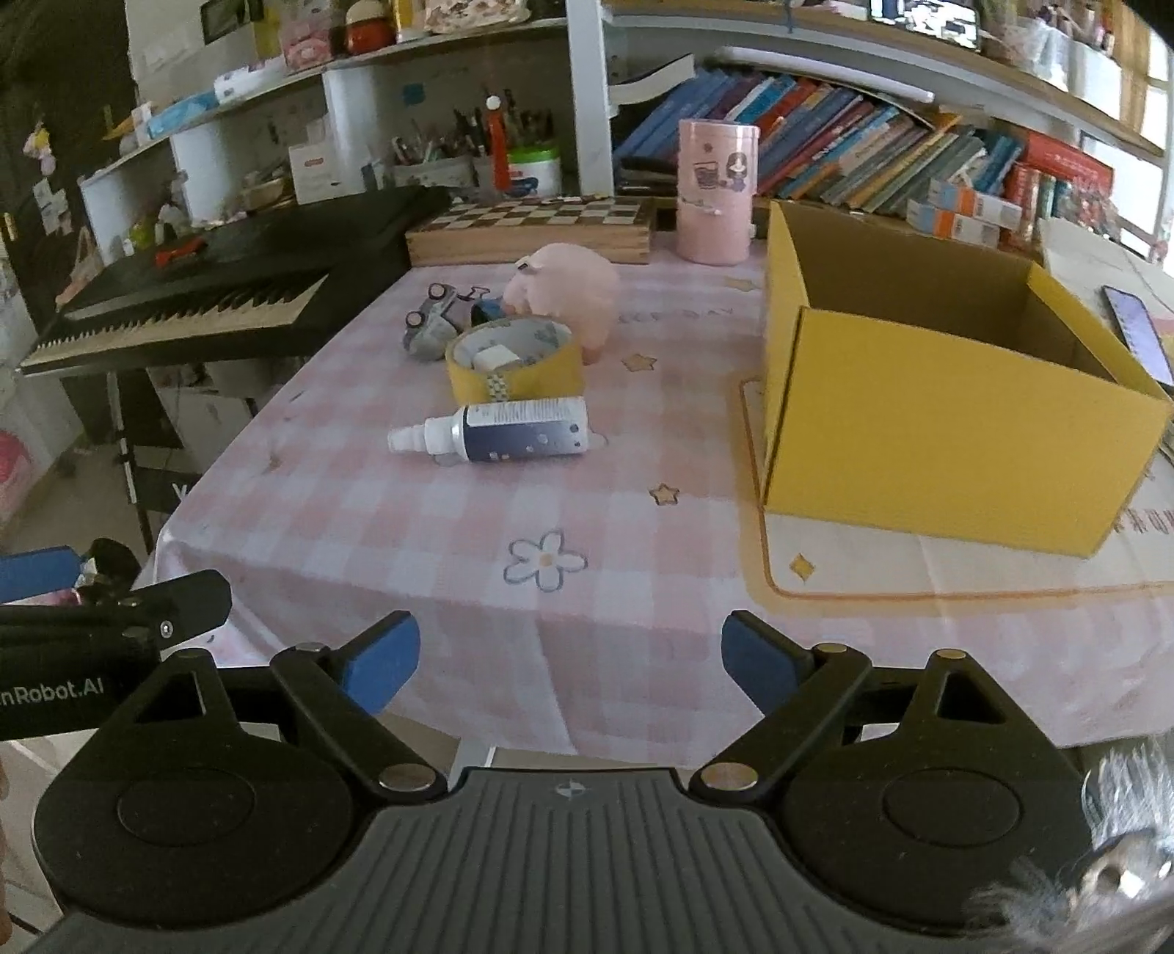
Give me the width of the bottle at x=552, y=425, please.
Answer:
3.4 cm
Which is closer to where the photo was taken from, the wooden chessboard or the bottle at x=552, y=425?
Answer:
the bottle
